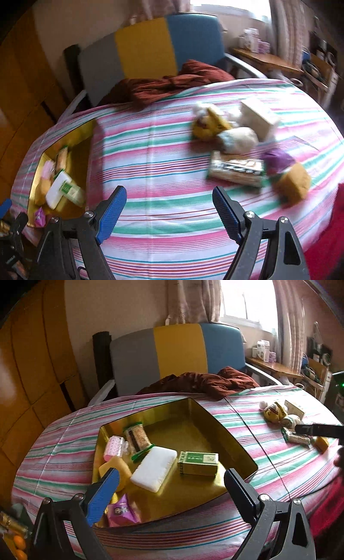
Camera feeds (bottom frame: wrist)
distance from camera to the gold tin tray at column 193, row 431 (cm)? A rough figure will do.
34 cm
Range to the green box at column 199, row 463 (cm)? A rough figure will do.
22 cm
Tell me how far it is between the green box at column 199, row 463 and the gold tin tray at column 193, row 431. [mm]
136 mm
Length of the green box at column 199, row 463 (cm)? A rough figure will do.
7 cm
